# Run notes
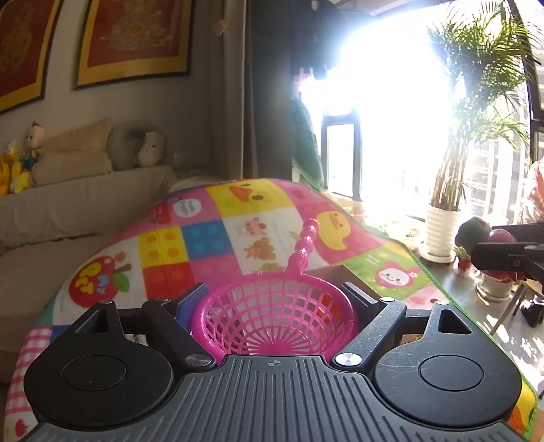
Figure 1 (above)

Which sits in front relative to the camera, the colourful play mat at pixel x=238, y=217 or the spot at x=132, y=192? The colourful play mat at pixel x=238, y=217.
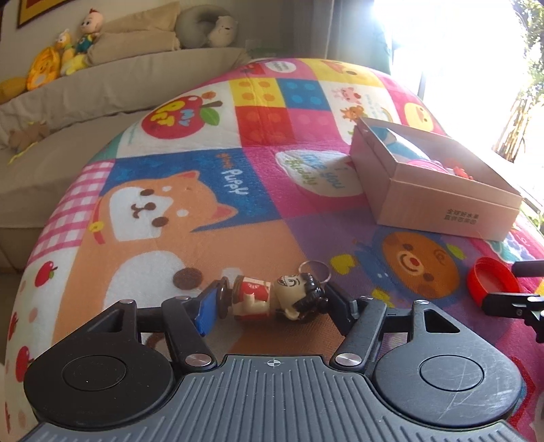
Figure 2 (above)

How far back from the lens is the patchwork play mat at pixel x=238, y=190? 280 mm.
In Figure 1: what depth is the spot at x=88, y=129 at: 1007 mm.
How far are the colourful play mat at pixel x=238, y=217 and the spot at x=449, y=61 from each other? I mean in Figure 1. 1872 mm.
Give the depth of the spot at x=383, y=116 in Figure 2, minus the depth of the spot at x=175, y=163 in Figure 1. -793 mm.
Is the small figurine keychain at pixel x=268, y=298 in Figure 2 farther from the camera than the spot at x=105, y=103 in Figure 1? No.
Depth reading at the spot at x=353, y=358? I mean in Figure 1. 61 mm.
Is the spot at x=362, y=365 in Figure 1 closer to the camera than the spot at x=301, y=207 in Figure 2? Yes.
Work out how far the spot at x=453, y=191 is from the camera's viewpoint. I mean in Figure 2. 207 mm.
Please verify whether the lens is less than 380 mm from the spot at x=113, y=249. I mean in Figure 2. Yes.
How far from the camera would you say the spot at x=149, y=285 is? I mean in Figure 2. 165 mm.
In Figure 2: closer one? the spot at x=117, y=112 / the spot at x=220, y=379 The spot at x=220, y=379.
